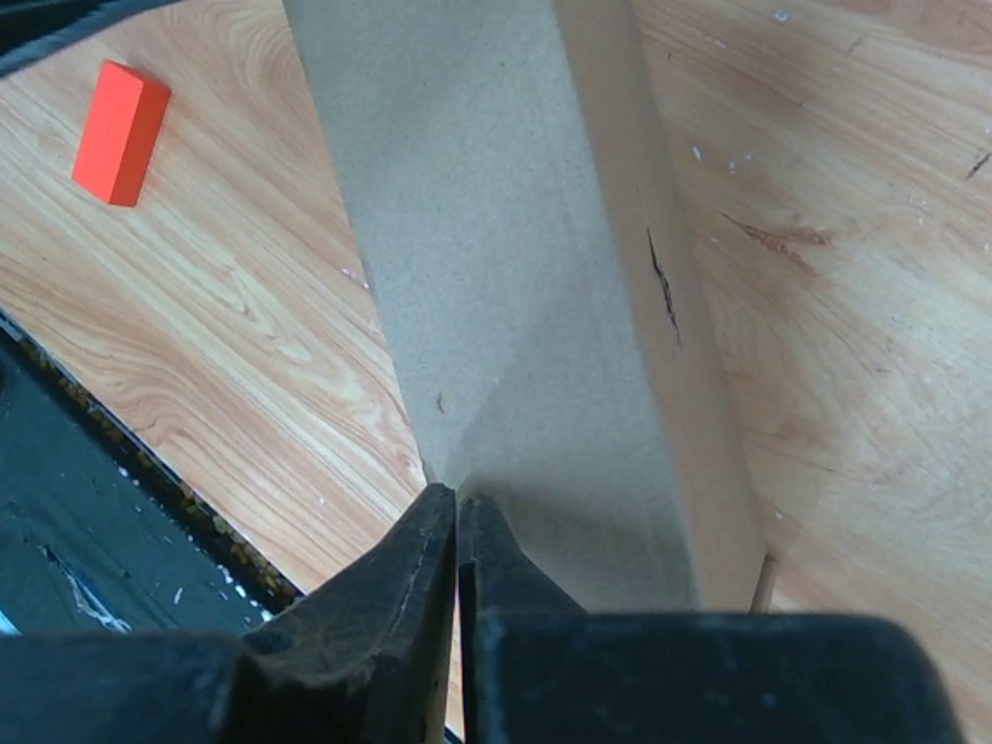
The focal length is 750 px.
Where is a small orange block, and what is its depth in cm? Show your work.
Location: (129, 99)
Opposite edges: (100, 196), (138, 74)
Apparent span = √((138 − 100)² + (196 − 74)²) = 128 px
Physical span ≈ 5.0 cm
Distance = focal length × physical span / apparent span = 750 × 5.0 / 128 = 29.3 cm
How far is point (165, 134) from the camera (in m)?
0.295
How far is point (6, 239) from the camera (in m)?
0.343
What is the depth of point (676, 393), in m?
0.151
